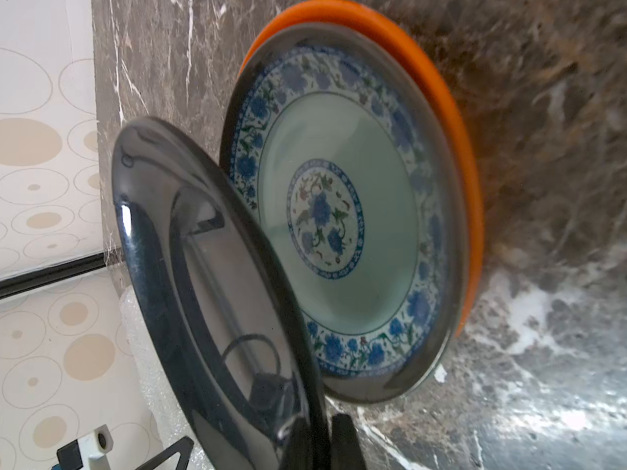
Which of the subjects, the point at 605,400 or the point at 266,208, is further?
the point at 266,208

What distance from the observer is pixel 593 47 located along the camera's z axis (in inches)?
3.21

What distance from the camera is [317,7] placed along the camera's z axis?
0.387ft

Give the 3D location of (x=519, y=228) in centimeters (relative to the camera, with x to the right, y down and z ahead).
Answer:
(6.5, -0.2, 10.5)

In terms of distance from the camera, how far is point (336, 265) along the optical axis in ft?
0.529

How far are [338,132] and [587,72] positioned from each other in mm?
81

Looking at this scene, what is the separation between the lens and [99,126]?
1.679 feet

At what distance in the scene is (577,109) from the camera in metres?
0.087

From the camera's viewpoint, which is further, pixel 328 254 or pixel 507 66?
pixel 328 254

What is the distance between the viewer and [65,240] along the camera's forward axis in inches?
31.64

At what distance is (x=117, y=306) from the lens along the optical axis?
36.12 inches

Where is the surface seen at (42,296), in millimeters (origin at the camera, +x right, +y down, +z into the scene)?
(-678, 145, 855)

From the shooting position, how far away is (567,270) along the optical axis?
97 mm

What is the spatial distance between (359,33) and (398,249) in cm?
7.0

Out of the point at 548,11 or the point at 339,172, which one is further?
the point at 339,172

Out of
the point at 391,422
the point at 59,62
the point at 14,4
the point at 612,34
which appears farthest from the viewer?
the point at 59,62

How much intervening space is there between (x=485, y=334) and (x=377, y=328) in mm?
43

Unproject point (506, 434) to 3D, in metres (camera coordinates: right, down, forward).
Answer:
(0.075, 0.072, 0.127)

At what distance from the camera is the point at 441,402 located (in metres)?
0.148

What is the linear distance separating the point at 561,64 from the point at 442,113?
1.22 inches

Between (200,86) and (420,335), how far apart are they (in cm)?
21.4

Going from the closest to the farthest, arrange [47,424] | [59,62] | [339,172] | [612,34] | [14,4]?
[612,34], [339,172], [14,4], [59,62], [47,424]

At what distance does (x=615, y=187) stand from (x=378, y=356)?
9.8 cm
